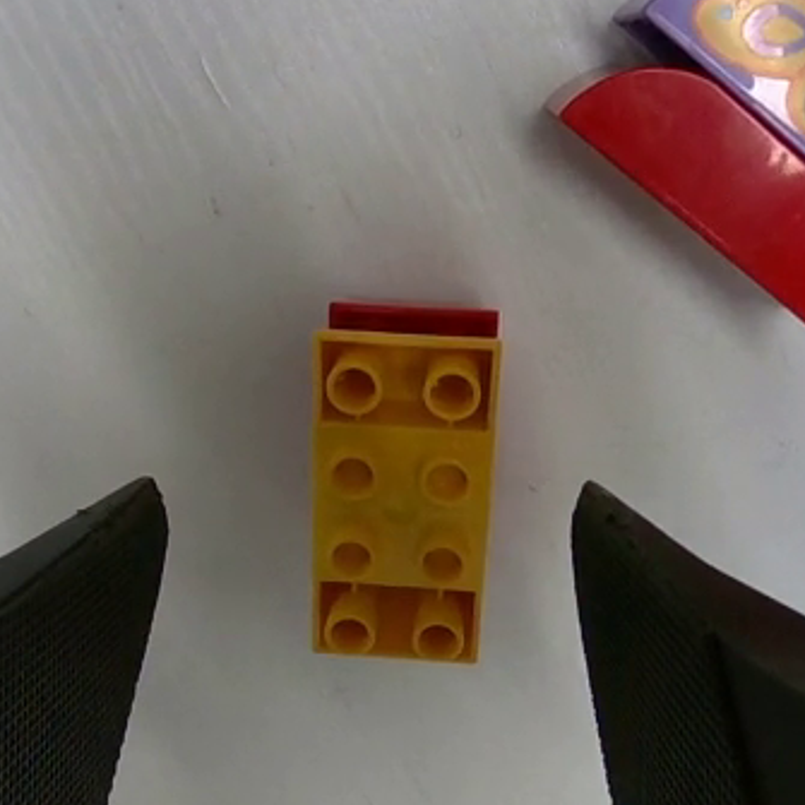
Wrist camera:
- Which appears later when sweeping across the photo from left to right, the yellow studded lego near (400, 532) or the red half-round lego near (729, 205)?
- the red half-round lego
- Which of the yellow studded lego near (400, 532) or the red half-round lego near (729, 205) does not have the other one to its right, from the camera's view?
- the red half-round lego
